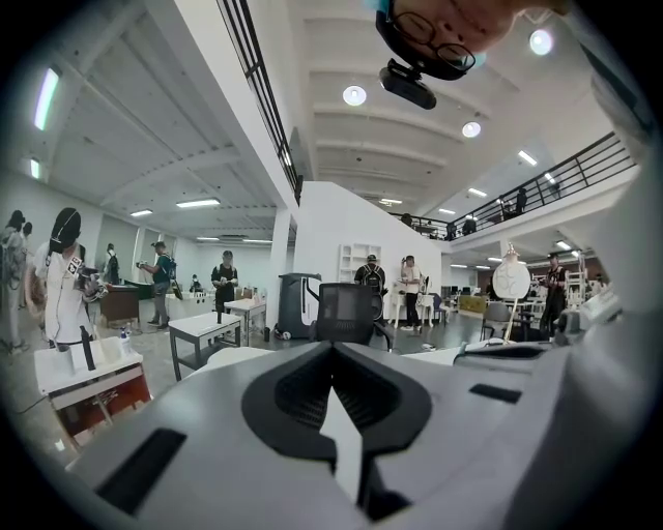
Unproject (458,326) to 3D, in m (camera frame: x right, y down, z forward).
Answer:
(3.451, 1.693, 3.425)

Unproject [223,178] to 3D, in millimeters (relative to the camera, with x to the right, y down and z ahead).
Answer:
(-2013, -1606, 2361)

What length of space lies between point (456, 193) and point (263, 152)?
7967mm

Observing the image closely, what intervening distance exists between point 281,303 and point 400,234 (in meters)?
3.520

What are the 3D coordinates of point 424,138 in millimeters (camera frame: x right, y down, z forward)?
(3717, -5094, 4732)

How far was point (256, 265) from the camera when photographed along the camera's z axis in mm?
6387

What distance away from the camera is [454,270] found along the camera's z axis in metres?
7.822

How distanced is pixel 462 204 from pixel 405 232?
22.774 feet

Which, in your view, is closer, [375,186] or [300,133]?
[300,133]

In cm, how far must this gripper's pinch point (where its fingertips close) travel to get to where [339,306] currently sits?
131.3

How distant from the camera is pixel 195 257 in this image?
18.595ft

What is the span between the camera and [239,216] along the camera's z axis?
13.083 ft

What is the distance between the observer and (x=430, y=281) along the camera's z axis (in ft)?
13.238

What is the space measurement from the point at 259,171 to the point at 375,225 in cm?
312.1

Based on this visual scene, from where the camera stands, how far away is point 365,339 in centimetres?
128.7

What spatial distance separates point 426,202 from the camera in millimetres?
8011

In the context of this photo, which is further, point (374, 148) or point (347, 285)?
point (374, 148)

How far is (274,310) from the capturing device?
115.37 inches

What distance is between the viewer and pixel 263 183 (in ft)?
7.267

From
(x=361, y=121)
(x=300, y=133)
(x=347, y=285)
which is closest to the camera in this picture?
(x=347, y=285)

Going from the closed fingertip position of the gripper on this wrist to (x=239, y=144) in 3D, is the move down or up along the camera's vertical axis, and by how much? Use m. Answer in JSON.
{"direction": "up", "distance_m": 1.418}

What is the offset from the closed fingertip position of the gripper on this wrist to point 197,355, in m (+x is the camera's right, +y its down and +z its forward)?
(-1.221, 0.771, 0.929)

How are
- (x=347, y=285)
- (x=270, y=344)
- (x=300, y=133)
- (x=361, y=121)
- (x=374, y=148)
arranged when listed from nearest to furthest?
(x=347, y=285) → (x=270, y=344) → (x=300, y=133) → (x=361, y=121) → (x=374, y=148)

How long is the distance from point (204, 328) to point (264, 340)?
1.272 m

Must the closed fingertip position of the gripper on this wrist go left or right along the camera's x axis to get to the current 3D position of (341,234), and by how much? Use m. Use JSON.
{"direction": "right", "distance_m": 0.245}

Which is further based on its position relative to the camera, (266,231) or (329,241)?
(266,231)

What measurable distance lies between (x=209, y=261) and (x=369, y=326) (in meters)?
7.501
